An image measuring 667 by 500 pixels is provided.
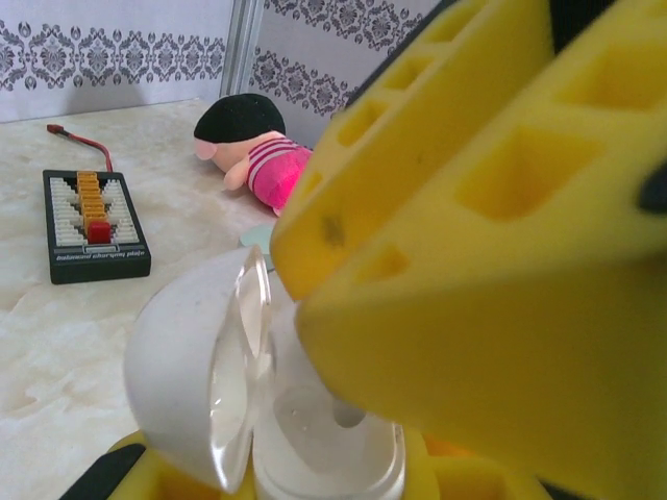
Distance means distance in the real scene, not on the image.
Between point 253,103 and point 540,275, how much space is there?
50.5cm

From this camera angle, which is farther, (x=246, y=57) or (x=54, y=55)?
(x=246, y=57)

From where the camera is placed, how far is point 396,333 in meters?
0.037

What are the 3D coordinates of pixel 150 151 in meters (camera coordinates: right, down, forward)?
(-0.219, -0.127, 0.507)

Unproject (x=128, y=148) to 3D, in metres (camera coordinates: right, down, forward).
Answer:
(-0.241, -0.128, 0.496)

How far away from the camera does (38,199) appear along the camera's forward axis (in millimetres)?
364

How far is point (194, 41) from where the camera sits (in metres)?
0.660

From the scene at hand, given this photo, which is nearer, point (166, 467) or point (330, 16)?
point (166, 467)

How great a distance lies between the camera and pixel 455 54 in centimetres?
6.1

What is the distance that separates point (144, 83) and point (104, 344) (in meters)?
0.485

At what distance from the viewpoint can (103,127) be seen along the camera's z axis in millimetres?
521

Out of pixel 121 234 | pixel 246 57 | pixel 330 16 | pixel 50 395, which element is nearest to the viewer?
pixel 50 395

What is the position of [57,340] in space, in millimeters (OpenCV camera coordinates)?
(-169, 55, 256)

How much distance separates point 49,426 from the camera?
0.213 meters

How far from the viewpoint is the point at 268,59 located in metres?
0.747

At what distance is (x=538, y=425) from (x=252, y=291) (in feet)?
0.166

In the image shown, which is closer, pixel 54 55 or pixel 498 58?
pixel 498 58

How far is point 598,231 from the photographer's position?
0.026 m

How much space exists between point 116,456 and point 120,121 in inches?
23.18

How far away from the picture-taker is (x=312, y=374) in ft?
0.221

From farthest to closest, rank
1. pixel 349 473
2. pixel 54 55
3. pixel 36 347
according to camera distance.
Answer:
pixel 54 55, pixel 36 347, pixel 349 473

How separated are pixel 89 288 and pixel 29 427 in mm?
111

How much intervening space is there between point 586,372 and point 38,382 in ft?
0.917
